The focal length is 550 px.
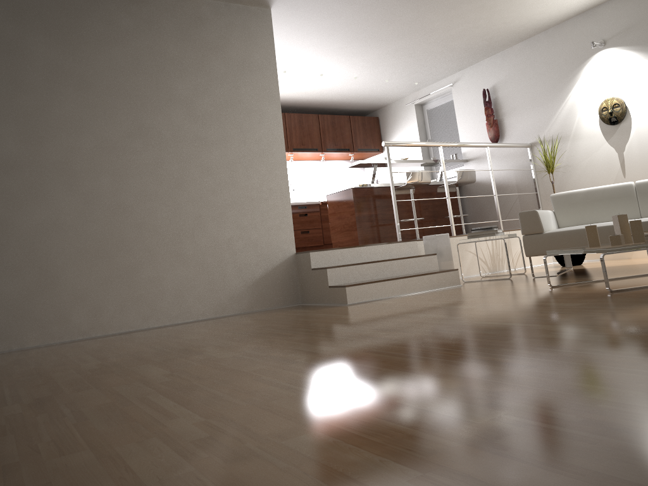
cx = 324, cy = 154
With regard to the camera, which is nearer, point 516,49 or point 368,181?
point 516,49

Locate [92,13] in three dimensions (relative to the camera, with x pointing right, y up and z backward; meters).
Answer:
(-1.88, 1.14, -4.49)

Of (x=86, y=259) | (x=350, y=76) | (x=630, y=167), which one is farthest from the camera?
(x=350, y=76)

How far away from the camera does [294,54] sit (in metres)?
6.65

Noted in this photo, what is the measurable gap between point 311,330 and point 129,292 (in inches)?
71.2

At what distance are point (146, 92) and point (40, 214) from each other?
49.4 inches

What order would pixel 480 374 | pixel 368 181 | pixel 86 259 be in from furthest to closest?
pixel 368 181
pixel 86 259
pixel 480 374

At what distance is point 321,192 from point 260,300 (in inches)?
191

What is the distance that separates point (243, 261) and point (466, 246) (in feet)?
8.57

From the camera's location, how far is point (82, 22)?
4433 mm

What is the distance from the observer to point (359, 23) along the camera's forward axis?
596 cm

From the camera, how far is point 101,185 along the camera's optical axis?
424 cm

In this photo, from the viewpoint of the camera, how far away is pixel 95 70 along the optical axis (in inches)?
173

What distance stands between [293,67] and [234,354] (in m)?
5.03

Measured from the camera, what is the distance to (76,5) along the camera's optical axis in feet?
14.6

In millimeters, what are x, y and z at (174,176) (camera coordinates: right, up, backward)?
(-1227, -185, -4545)

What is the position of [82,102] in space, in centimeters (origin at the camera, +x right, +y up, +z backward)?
(-187, 40, -430)

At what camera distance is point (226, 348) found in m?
2.70

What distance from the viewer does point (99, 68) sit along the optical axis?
174 inches

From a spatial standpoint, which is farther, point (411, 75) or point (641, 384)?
point (411, 75)

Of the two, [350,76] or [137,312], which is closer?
[137,312]

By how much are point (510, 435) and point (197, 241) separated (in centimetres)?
373

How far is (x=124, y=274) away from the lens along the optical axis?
4.18 meters
